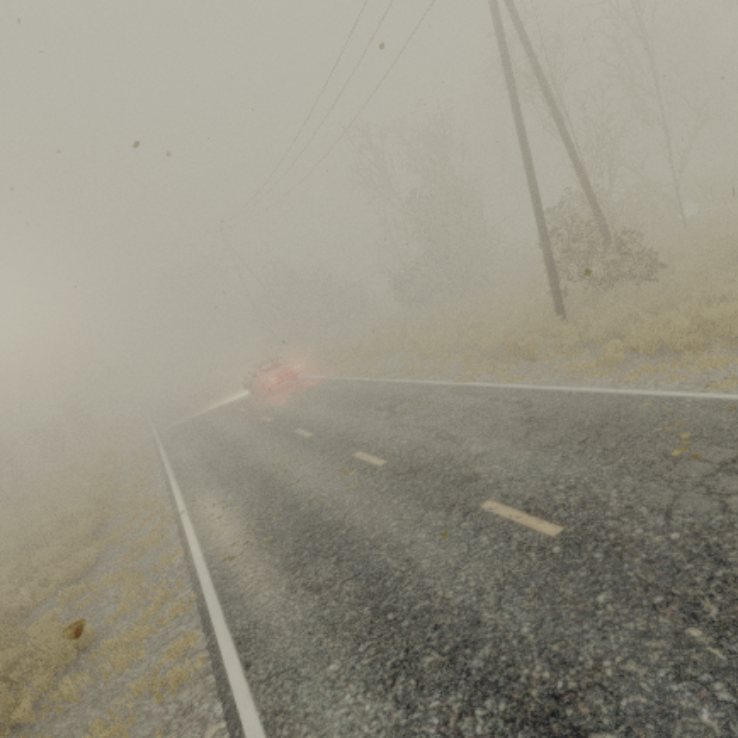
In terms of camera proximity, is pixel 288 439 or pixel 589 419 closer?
pixel 589 419

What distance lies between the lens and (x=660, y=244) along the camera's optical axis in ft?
66.3

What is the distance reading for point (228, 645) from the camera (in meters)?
6.97

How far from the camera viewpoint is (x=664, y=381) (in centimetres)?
898

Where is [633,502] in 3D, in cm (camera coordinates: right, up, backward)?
(297, -151, -569)

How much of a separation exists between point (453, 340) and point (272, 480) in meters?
9.20

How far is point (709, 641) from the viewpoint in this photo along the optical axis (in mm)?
3657

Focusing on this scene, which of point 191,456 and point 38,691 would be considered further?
point 191,456

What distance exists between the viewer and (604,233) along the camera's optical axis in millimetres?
16875

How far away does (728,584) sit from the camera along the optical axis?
13.3ft

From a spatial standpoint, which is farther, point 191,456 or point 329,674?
point 191,456

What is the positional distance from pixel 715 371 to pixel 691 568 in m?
5.37

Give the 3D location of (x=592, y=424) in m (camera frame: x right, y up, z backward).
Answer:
(3.53, -0.89, -8.14)

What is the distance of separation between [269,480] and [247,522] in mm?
2022

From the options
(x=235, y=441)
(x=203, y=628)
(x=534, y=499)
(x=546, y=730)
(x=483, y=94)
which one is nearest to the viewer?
(x=546, y=730)

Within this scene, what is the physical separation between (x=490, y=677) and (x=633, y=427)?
14.9 ft

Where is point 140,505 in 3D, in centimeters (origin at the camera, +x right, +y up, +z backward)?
(-663, -412, -1678)

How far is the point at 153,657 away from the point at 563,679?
6.22m

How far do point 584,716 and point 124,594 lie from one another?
9.56m

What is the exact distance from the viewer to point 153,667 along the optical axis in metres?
7.35

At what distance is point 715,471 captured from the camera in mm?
5570

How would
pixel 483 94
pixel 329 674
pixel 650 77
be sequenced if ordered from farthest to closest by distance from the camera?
pixel 483 94, pixel 650 77, pixel 329 674
